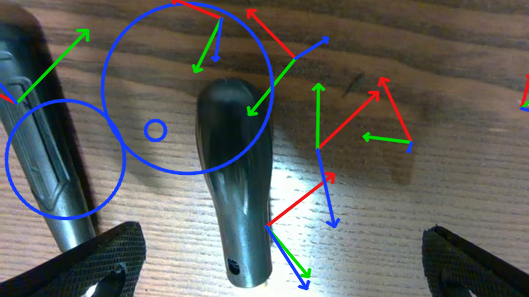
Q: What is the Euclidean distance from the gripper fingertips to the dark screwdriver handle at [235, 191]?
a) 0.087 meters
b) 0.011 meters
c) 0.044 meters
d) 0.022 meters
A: d
